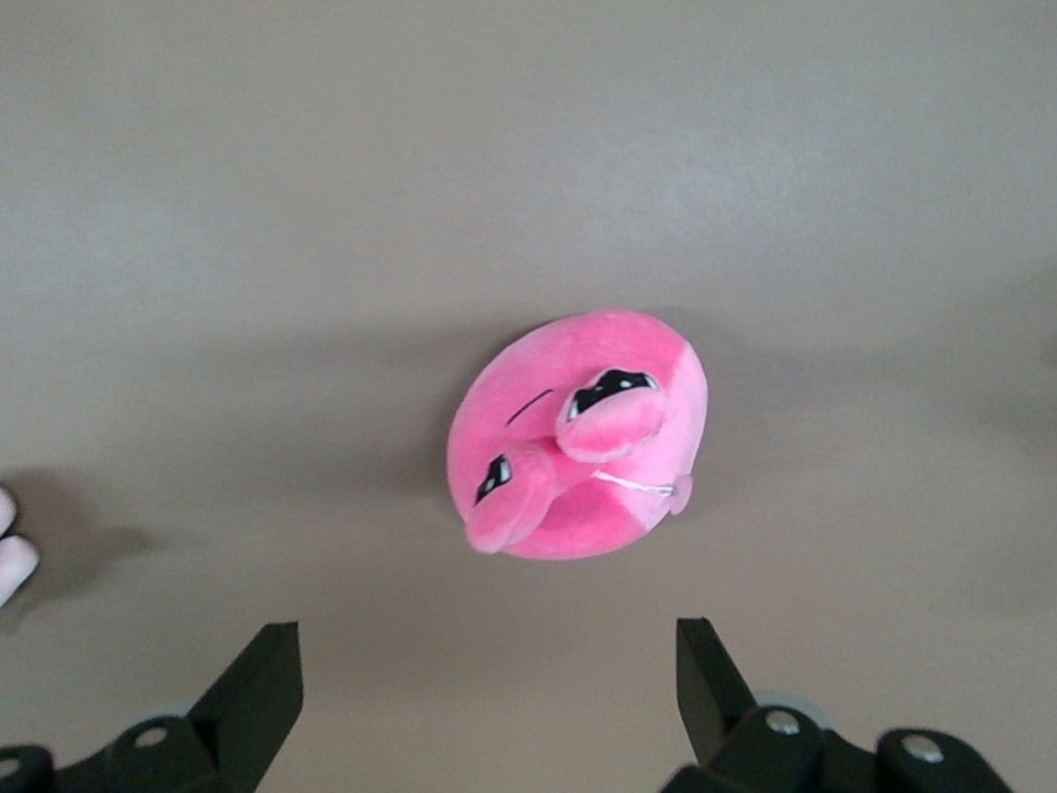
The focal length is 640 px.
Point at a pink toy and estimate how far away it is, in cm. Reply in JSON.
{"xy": [580, 440], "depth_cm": 31.6}
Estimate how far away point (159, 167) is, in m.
0.483
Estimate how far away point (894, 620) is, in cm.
51.7
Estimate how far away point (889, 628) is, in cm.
51.9
